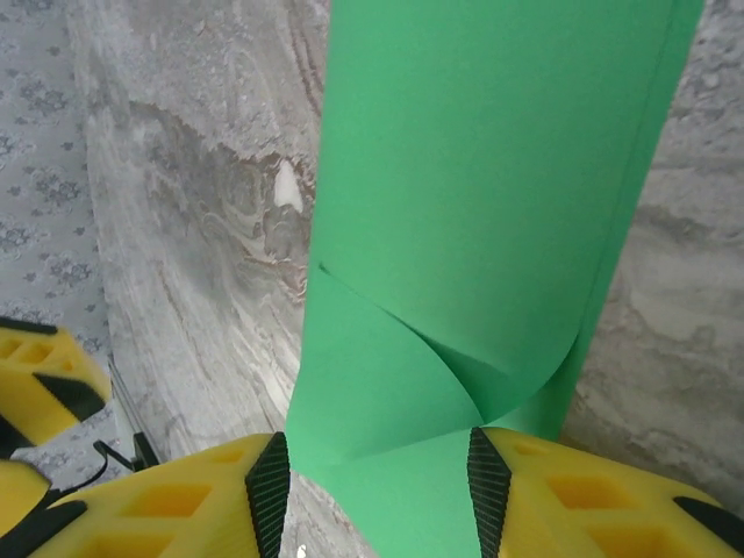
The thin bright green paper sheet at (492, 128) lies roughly 0.07 m from the fingertips.
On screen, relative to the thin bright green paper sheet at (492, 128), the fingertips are lower.
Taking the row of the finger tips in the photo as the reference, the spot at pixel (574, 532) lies below it.
